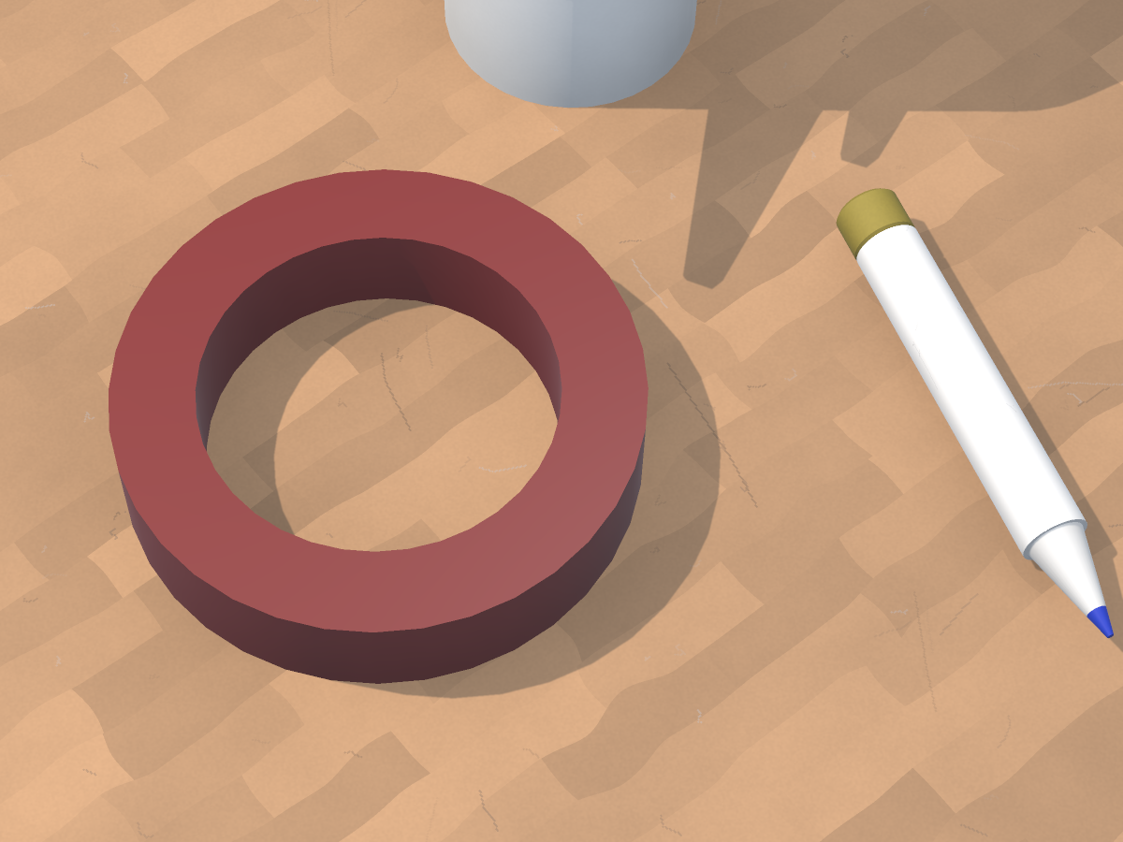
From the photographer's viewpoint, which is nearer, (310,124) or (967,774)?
(967,774)

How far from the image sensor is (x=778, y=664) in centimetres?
55.4

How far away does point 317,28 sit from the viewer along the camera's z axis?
63.6 cm

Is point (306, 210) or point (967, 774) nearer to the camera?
point (967, 774)

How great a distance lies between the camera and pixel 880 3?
643 millimetres

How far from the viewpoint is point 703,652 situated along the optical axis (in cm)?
55.5

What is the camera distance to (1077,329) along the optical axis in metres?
0.597

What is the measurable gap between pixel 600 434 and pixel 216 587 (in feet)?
0.277

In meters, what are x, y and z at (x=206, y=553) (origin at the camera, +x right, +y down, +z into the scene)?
(-0.071, 0.026, 0.538)

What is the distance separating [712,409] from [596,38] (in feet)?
0.292

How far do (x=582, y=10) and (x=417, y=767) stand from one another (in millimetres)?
173

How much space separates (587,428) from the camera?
0.554m

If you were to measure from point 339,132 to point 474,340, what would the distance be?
6.5cm

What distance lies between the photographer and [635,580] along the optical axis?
1.848ft

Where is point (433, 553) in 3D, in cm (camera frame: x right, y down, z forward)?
(-2.6, 2.7, 53.9)

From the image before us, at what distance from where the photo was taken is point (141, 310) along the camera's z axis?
56.7cm

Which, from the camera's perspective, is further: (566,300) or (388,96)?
(388,96)
